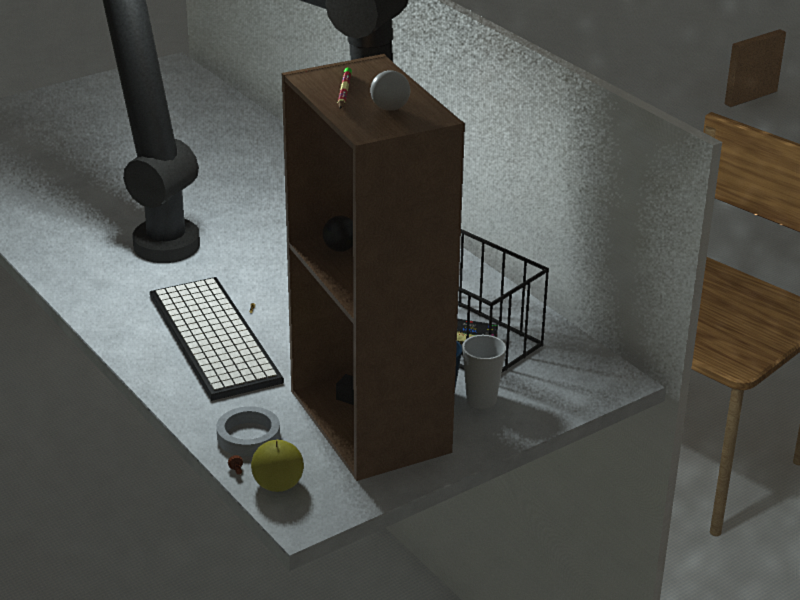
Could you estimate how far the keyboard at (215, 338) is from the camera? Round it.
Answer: roughly 9 feet
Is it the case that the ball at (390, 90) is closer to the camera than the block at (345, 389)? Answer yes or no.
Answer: yes
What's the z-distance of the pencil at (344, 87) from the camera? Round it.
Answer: roughly 8 feet
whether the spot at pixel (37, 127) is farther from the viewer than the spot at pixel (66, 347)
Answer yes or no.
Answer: no
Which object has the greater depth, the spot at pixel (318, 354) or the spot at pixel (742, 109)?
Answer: the spot at pixel (742, 109)
